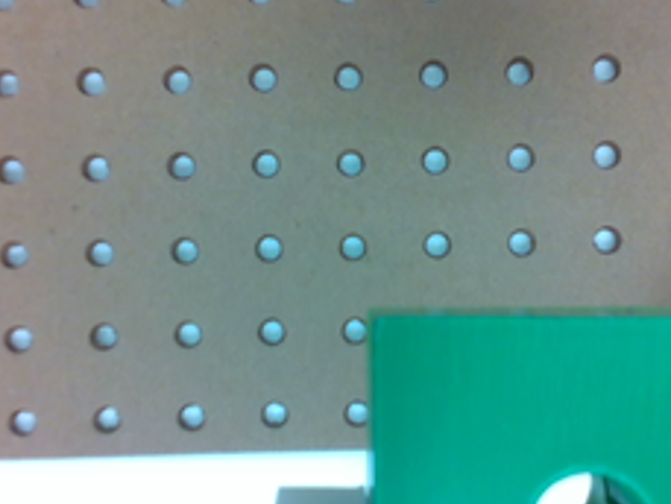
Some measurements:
(1) distance camera the pegboard seen at (174, 194)
(Unit: millimetres)
Solution: 262 mm
(2) The spot at (619, 162) from the pegboard seen at (174, 194), distance (millimetres)?
Solution: 129 mm
(3) Compute the depth of the spot at (608, 13) in camera coordinates. (Unit: millimetres)
Solution: 259 mm
(4) The spot at (619, 162) is how far from the camera (millimetres)?
Solution: 260 mm
(5) How far does the spot at (244, 353) lie from the point of view of this shot (millimetres)?
Solution: 262 mm
